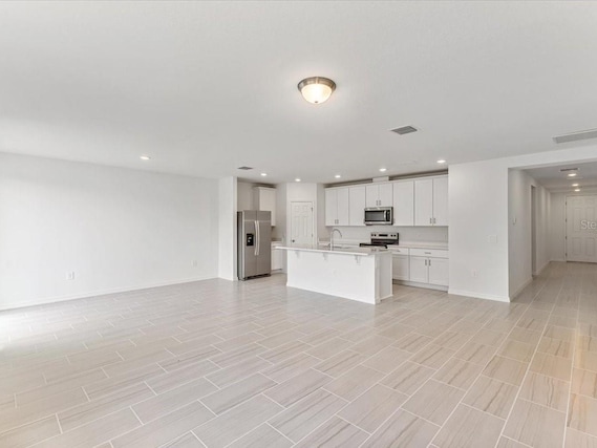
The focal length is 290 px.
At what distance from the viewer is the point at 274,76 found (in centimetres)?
225

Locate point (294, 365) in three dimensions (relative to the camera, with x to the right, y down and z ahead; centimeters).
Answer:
(-4, 135, 280)

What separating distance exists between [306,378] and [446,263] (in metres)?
4.38

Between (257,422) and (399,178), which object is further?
(399,178)

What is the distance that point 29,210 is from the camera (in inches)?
193

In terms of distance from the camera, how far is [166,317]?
14.0 feet

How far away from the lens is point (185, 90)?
8.18 ft

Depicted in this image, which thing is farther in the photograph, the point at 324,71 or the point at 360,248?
the point at 360,248

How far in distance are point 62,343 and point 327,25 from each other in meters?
4.16

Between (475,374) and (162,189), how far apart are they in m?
6.34

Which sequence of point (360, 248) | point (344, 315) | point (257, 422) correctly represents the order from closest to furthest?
point (257, 422)
point (344, 315)
point (360, 248)

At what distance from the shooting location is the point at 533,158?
473 centimetres

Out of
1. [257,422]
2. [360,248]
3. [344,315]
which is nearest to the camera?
[257,422]

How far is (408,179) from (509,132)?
2.95 metres

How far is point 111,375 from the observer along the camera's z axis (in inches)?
104

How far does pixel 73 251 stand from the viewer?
5337 mm

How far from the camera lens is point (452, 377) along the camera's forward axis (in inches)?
101

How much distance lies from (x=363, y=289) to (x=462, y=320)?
1553 mm

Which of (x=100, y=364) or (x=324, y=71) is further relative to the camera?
(x=100, y=364)

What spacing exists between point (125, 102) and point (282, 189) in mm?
5853

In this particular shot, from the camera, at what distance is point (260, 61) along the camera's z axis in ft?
6.71

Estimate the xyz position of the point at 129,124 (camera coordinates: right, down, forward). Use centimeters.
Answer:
(-192, -113, 333)

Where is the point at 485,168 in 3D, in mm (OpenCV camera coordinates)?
(3317, -987, 5217)
